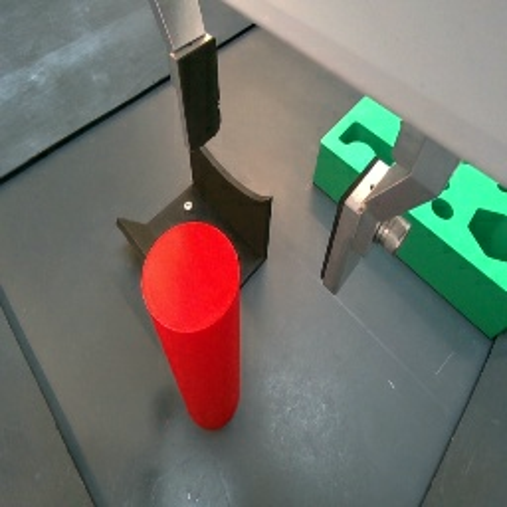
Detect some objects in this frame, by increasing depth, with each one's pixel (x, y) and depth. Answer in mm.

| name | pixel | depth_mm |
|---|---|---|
| red cylinder | [191, 274] | 157 |
| green block with holes | [456, 242] | 295 |
| black plastic bracket | [214, 197] | 355 |

